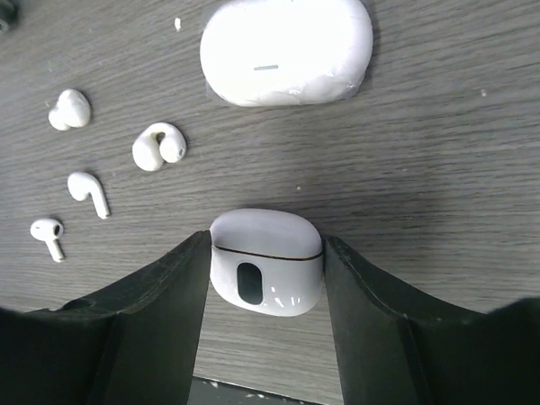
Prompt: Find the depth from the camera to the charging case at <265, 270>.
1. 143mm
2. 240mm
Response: 1

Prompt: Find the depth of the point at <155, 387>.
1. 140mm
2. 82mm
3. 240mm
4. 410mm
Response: 2

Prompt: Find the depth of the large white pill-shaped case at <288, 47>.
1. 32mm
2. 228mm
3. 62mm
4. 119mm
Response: 4

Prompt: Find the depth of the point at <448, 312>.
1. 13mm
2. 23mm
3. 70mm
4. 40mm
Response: 3

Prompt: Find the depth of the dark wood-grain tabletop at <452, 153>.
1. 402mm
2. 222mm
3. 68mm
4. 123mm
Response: 4

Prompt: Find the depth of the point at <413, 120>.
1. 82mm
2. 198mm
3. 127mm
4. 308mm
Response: 3

